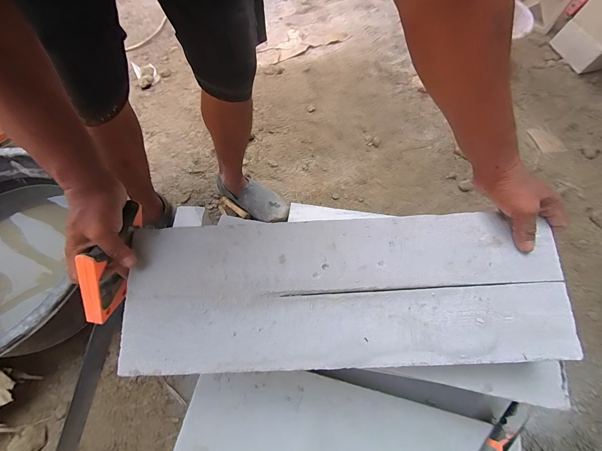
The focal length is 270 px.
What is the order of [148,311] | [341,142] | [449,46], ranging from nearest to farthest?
[449,46], [148,311], [341,142]

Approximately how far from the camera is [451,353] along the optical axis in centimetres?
35.1

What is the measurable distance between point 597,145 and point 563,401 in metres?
1.06

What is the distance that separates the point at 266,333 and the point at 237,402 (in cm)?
24.9

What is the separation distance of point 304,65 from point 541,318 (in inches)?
46.64

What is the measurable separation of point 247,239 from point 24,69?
1.008ft

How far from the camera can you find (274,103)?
3.523 feet

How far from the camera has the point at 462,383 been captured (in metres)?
0.41

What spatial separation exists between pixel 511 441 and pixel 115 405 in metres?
0.81

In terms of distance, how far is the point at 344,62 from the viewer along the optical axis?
115.6 centimetres

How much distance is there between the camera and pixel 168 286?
382mm

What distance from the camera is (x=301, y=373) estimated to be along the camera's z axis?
0.53 m

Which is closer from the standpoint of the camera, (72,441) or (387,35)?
(72,441)

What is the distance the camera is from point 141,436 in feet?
2.03

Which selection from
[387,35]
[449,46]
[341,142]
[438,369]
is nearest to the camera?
[449,46]

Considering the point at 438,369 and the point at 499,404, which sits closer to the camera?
the point at 438,369

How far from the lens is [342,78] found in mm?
1130

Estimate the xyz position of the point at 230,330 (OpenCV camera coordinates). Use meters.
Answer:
(-0.094, 0.140, 0.365)

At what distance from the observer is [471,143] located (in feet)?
1.18

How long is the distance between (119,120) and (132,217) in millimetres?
329

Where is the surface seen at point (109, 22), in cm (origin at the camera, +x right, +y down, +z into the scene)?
(-33.0, -35.1, 47.4)

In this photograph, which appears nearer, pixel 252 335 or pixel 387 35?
pixel 252 335

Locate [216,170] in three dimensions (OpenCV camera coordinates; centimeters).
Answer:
(-29.7, -19.4, 96.8)
